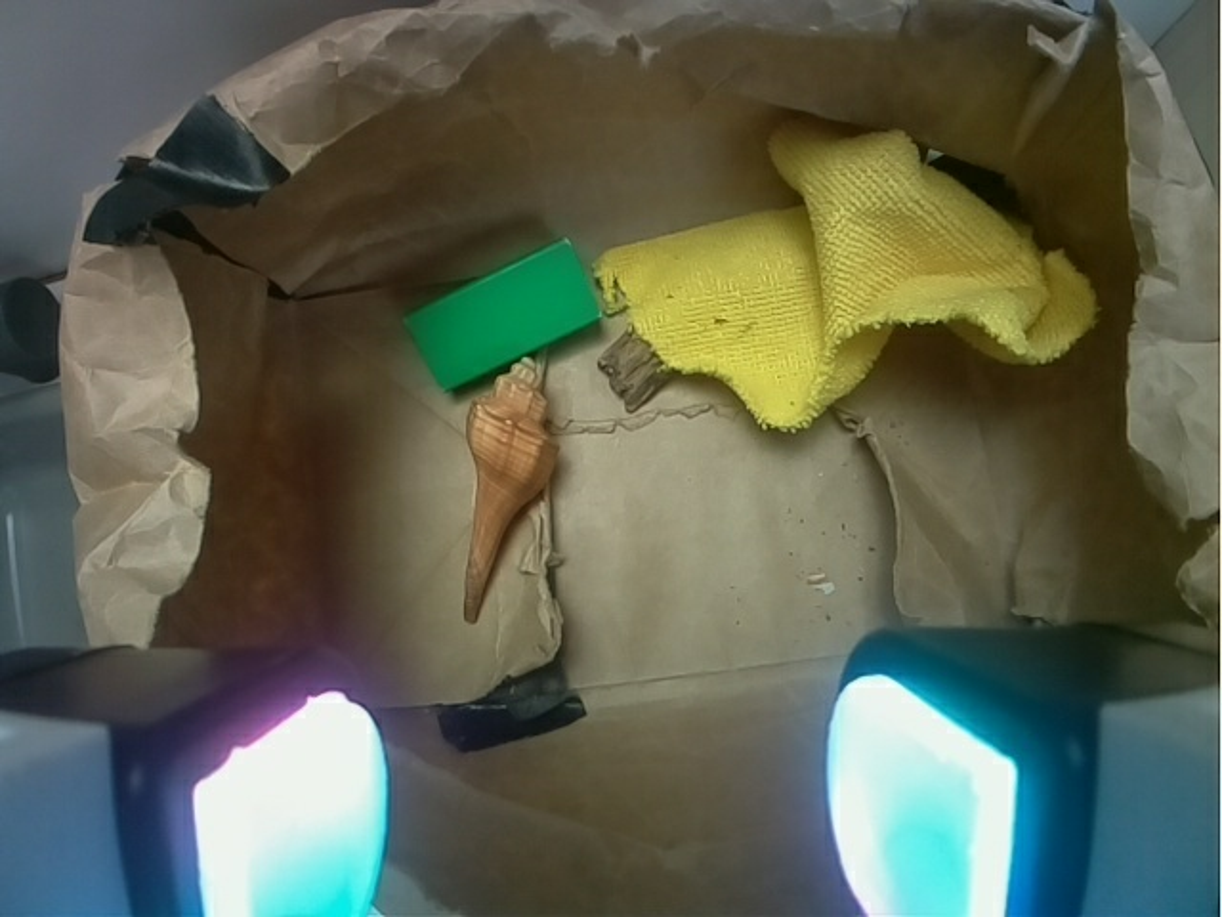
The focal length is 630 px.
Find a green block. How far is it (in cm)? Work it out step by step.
Position in the image: (503, 312)
Edge pixels: (422, 355), (590, 276)
Span in pixels = √((590 - 422)² + (355 - 276)²) = 186 px
Actual span ≈ 6.2 cm
Distance = focal length · actual span / span in pixels = 630 · 6.2 / 186 = 21.0 cm
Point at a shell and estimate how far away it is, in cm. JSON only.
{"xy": [510, 480], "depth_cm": 19.5}
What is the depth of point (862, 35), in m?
0.135
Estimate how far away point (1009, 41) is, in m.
0.117
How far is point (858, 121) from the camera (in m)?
0.169
